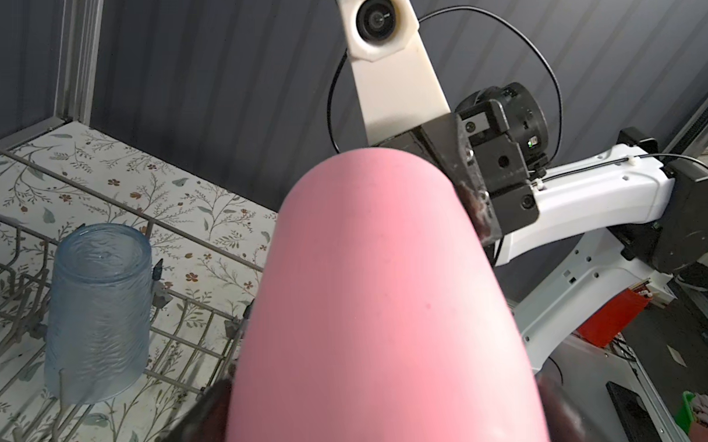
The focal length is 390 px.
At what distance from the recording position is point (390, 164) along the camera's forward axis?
4.66 inches

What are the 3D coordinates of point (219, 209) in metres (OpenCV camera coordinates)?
(-0.233, -0.023, 0.712)

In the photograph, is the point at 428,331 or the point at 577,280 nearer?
the point at 428,331

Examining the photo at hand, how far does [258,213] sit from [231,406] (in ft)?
2.212

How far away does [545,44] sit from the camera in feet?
1.942

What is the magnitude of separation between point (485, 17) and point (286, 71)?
34.3 centimetres

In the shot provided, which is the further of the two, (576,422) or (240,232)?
(240,232)

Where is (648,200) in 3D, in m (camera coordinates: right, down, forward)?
(0.265, -0.017, 0.331)

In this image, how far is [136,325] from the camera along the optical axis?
374 mm

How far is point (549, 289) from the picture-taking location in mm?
450

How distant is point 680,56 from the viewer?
0.576 metres

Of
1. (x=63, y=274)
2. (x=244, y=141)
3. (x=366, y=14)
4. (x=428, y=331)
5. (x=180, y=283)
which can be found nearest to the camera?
(x=428, y=331)

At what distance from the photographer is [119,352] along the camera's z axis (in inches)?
14.72

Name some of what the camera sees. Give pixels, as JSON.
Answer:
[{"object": "ribbed grey-blue see-through tumbler", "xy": [99, 312]}]

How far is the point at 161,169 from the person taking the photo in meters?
0.722

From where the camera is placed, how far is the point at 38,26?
608 mm

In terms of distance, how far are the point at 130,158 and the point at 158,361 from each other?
377mm

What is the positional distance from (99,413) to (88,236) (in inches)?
7.38
